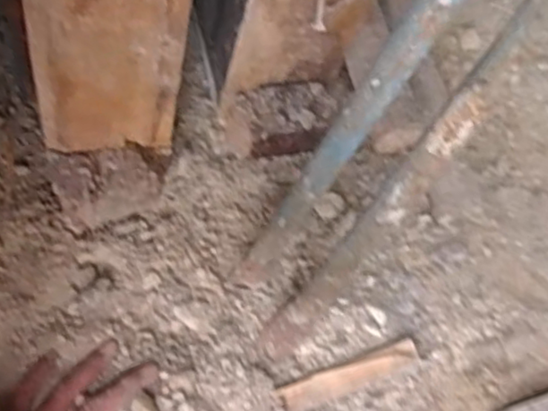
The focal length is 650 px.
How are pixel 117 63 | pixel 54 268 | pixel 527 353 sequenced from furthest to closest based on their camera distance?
pixel 54 268 → pixel 527 353 → pixel 117 63

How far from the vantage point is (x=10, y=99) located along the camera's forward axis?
62.3cm

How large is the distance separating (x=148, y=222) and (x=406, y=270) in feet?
0.75

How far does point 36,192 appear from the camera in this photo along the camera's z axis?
0.59 meters

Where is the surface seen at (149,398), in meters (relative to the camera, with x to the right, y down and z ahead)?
(-0.097, 0.151, 0.518)

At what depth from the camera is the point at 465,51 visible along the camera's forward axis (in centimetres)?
62.9

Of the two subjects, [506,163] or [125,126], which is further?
[506,163]

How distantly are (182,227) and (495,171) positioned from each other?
0.29 m

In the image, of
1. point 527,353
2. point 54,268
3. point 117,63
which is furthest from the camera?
point 54,268

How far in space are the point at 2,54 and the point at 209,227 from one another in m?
0.27

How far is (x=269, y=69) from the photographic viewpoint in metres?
0.54

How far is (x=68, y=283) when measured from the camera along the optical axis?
1.849ft

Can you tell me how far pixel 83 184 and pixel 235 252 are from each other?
5.41 inches

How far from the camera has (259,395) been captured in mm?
518

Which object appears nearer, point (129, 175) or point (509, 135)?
point (129, 175)

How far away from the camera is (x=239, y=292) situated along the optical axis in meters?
0.55

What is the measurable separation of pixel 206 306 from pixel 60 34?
247mm

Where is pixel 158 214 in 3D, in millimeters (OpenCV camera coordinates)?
(-101, 8, 585)

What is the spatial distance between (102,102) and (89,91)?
0.02 meters

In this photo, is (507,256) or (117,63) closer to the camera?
(117,63)

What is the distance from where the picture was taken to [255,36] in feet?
1.61

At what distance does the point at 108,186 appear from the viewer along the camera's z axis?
53.0 centimetres

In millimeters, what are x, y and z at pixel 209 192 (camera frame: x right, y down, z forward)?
(-58, -11, 588)
